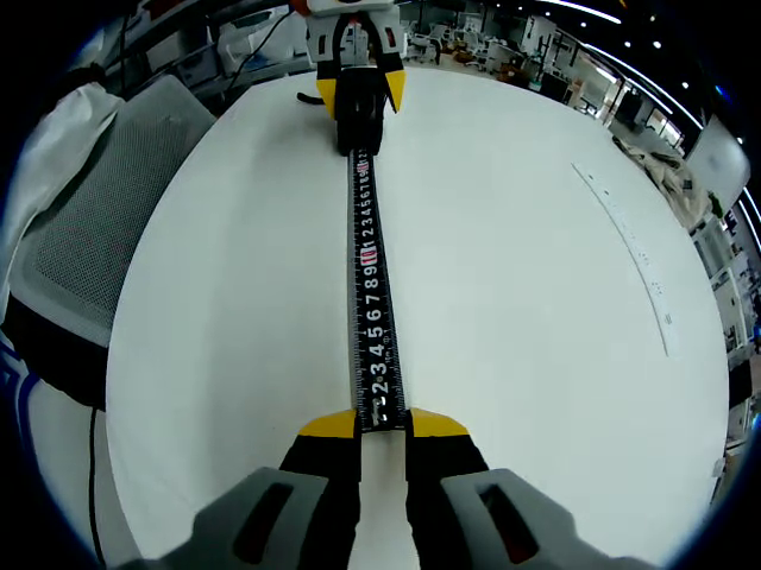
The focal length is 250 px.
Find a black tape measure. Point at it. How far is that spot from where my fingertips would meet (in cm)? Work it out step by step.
Where the fingertips would meet: at (392, 408), depth ≈ 12.5 cm
Black tape measure: at (382, 410), depth ≈ 11.5 cm
Forward = object depth - fingertip depth = 11.5 - 12.5 = -1.0 cm
Right of the fingertips ≈ -0.5 cm
Down from the fingertips ≈ -0.4 cm
Straight-line distance = √(forward² + right² + down²) = √((-1.0)² + (-0.5)² + (-0.4)²) = 1.2 cm
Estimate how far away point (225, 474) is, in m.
0.101
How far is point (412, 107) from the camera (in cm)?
29.4
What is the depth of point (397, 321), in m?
0.151
